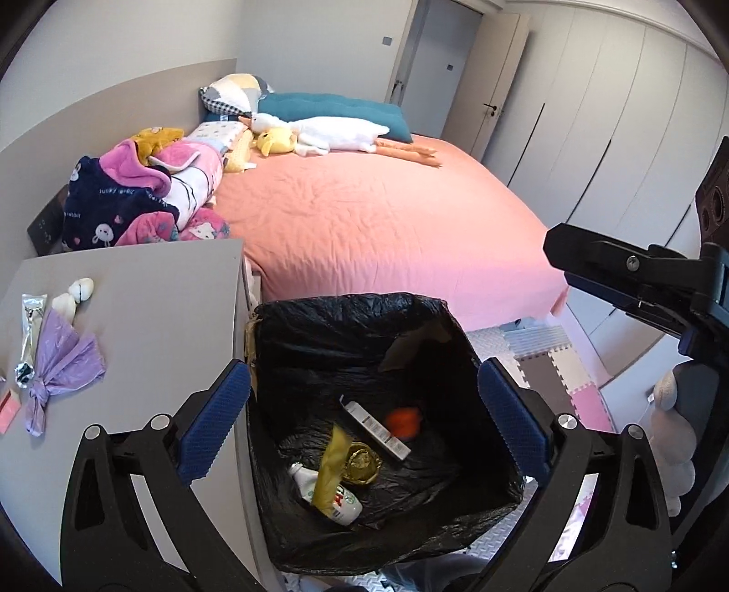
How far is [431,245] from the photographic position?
94.8 centimetres

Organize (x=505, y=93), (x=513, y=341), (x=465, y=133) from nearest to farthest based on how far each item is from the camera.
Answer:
(x=513, y=341) < (x=505, y=93) < (x=465, y=133)

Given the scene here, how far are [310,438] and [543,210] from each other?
87.90 inches

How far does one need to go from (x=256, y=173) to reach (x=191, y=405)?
118.0cm

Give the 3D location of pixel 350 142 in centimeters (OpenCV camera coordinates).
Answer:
(-8.0, -79.3, 136.8)

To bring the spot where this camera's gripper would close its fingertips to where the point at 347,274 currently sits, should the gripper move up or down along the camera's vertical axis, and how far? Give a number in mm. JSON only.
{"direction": "up", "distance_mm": 80}

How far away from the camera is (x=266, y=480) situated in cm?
25.8

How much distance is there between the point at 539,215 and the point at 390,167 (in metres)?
1.376

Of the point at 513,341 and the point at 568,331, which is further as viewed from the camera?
the point at 568,331

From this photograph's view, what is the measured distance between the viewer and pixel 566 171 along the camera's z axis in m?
1.526

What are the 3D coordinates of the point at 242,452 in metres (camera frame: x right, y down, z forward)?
(-0.112, 0.149, 0.207)

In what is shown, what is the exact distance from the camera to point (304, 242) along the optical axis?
81.9cm

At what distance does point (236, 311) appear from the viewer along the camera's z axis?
0.285 meters

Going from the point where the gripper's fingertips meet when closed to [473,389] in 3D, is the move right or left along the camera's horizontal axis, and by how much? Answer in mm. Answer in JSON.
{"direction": "right", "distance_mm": 167}

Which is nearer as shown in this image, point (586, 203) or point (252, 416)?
point (252, 416)

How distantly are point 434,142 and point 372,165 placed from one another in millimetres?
924

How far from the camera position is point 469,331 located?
1.293m

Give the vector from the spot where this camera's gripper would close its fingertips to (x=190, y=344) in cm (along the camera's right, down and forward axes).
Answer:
(-17.1, 2.0, 10.3)

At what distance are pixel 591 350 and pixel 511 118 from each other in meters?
2.071

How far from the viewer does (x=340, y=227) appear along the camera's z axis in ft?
2.986

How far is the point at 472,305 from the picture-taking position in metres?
1.096

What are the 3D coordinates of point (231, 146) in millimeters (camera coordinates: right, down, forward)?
(-611, -655, 1061)

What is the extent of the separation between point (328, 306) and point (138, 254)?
0.300 m

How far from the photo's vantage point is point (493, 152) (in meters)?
2.285

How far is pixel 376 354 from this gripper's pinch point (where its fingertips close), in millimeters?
414

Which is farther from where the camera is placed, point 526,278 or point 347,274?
point 526,278

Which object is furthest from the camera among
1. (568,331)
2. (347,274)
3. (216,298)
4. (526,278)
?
(568,331)
